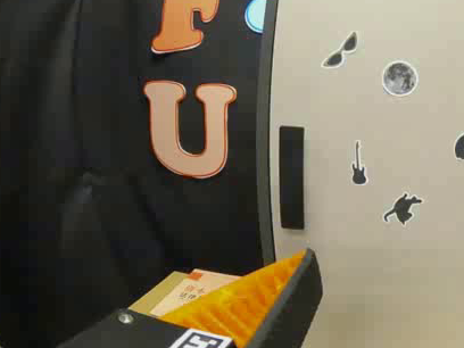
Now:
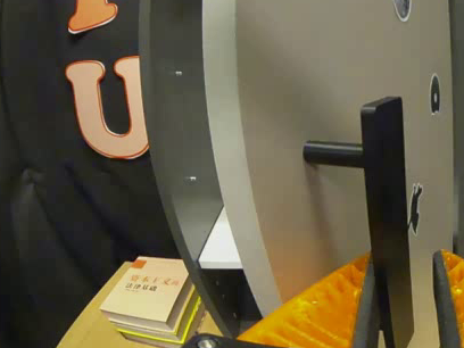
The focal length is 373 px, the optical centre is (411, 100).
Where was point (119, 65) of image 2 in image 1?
[201, 90]
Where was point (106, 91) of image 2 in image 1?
[184, 112]
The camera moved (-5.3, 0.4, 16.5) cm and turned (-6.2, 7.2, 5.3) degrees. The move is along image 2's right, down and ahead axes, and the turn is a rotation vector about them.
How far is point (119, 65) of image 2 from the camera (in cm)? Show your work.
Match in image 1: (201, 90)
Lens distortion: too large to triangulate
Estimated depth ≈ 67.4 cm
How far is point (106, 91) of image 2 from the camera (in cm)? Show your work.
Match in image 1: (184, 112)
Lens distortion: too large to triangulate
Estimated depth ≈ 67.0 cm
